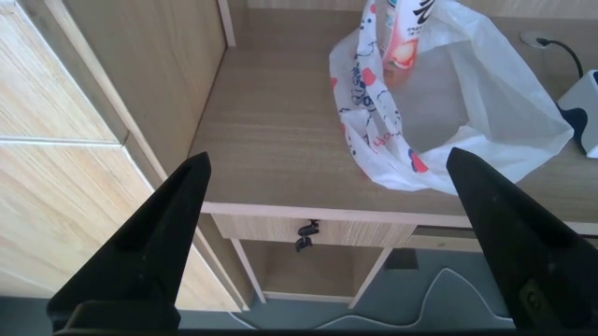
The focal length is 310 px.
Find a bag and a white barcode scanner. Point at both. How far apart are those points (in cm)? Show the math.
Bag: pixel (472, 104), depth ≈ 44.6 cm
White barcode scanner: pixel (577, 103), depth ≈ 43.5 cm
Offset across the image ≈ 13.9 cm
Depth offset = 44.6 - 43.5 = 1.1 cm
Total distance = √(offset across the image² + depth offset²) = √(13.9² + 1.1²) = 13.9 cm
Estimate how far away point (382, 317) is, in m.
0.947
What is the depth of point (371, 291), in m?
0.991
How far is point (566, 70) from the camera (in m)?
0.540
